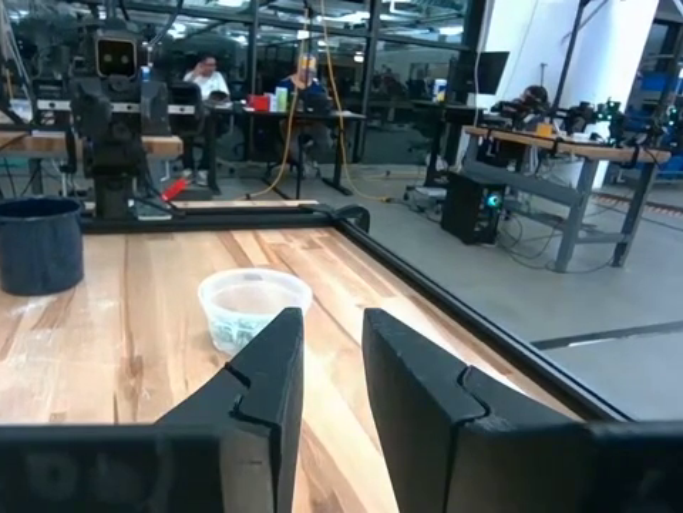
<question>Of the spot at pixel (x=411, y=144) and the spot at pixel (x=470, y=240), which is a longer way from the camera?
a: the spot at pixel (x=411, y=144)
b: the spot at pixel (x=470, y=240)</question>
<answer>a</answer>
<question>Work out how far the spot at pixel (x=194, y=116) is from the camera's viewpoint.
a: 0.3 m
b: 0.6 m</question>
<answer>b</answer>
<question>For the spot at pixel (x=549, y=331) and the spot at pixel (x=165, y=288), whose distance to the camera is larger?
a: the spot at pixel (x=165, y=288)
b: the spot at pixel (x=549, y=331)</question>
<answer>b</answer>
